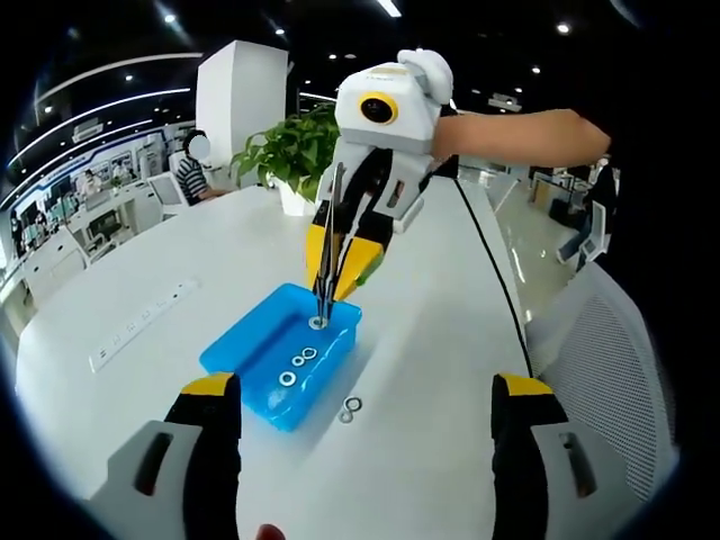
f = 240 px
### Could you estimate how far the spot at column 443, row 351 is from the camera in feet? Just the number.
1.0

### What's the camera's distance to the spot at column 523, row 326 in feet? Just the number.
1.1

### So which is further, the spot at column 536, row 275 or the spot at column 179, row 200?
spot at column 536, row 275

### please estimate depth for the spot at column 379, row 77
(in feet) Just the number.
0.4

